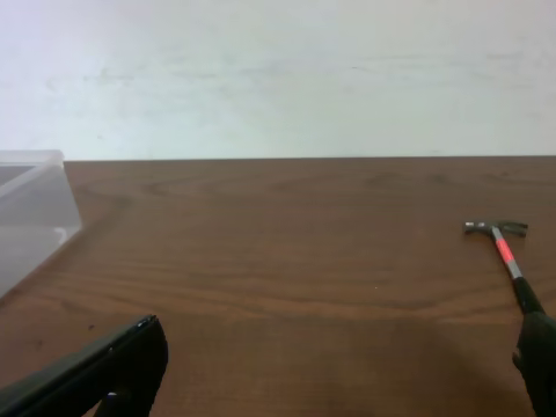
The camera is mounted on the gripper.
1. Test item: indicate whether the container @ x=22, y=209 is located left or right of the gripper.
left
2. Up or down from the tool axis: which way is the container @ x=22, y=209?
down
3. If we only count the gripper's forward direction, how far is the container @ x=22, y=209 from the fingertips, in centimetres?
about 26.1 cm
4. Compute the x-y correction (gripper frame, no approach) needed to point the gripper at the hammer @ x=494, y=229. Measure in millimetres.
right by 173 mm / down by 123 mm
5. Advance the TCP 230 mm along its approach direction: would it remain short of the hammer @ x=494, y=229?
yes
